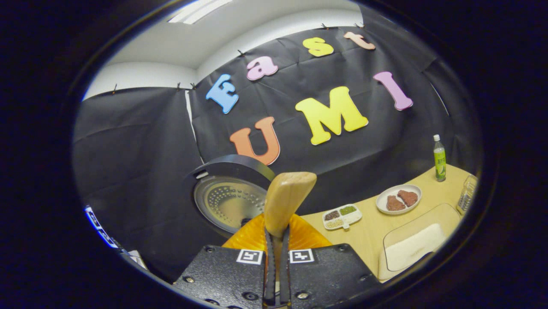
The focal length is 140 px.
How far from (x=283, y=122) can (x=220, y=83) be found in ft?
2.370

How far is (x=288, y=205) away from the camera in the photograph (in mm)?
100

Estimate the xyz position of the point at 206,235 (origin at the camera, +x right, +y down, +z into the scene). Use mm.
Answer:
(-475, 630, 749)

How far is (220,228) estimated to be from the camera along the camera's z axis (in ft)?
0.905

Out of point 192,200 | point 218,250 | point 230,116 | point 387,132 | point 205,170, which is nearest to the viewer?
point 218,250

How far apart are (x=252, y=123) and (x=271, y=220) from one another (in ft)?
2.923

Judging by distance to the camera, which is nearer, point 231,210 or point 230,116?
point 231,210

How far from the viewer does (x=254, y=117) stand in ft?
3.017

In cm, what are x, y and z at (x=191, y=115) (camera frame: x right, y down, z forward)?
(-75.9, -43.6, 105.4)

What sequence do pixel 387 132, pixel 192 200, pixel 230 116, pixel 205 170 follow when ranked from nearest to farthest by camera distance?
pixel 205 170
pixel 192 200
pixel 387 132
pixel 230 116

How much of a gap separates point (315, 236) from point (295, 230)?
0.019 metres

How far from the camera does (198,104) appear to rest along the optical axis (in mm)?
1051

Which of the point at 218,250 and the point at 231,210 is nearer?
the point at 218,250

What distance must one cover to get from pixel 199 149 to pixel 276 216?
1085mm

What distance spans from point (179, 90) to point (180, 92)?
38 millimetres

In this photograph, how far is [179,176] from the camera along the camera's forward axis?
790 millimetres

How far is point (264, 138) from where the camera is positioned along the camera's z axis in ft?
2.922

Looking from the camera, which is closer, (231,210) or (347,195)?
(231,210)

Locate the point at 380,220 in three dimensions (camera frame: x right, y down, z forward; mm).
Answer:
(394, 263, 339)

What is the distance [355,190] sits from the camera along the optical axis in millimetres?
693

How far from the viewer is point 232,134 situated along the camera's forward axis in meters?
0.962

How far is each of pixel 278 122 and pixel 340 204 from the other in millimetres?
696

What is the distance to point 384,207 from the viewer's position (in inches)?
14.75
